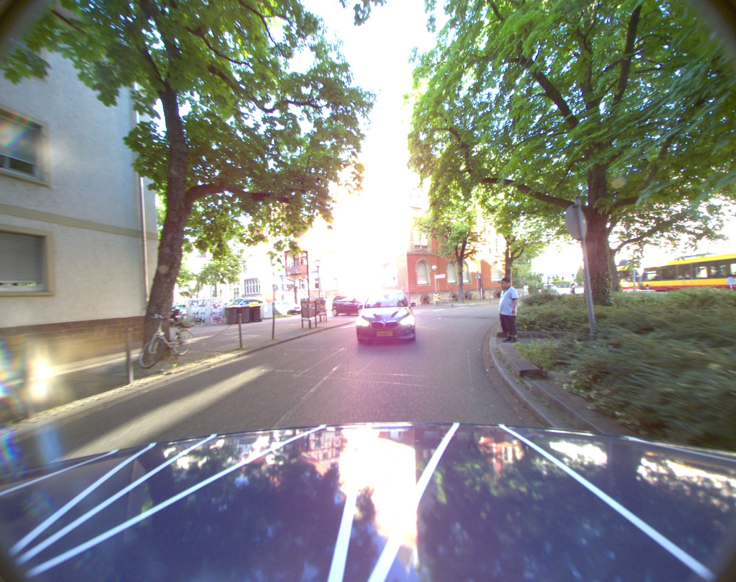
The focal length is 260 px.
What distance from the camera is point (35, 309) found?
6.88 meters

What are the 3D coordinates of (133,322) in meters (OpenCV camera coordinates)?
(-8.16, 0.99, 8.92)

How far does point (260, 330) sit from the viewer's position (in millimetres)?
12583

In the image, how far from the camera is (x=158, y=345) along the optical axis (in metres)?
5.92

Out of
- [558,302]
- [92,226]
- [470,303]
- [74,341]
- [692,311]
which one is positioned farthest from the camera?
[470,303]

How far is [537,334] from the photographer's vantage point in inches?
281

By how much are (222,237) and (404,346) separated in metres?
8.50

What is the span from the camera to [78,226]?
25.4 ft

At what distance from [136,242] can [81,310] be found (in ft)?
9.01

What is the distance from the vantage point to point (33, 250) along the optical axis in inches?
275

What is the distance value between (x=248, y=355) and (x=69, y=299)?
17.9 ft

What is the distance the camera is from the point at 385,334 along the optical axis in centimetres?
750

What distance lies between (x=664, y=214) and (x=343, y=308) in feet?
58.0

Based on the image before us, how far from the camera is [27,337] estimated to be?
262 inches

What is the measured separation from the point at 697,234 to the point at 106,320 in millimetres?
27536

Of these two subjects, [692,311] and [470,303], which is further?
[470,303]

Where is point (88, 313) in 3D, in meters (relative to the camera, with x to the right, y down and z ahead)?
(-8.57, 0.60, 7.89)

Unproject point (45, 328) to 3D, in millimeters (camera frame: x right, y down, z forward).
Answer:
(-8807, 952, 7015)

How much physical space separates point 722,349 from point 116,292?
13.4m

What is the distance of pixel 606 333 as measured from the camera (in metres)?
3.97

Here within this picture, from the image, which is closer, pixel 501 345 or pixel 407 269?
pixel 501 345

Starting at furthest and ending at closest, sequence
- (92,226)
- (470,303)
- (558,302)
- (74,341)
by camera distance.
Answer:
(470,303), (558,302), (92,226), (74,341)

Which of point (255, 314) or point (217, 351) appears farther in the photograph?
point (255, 314)
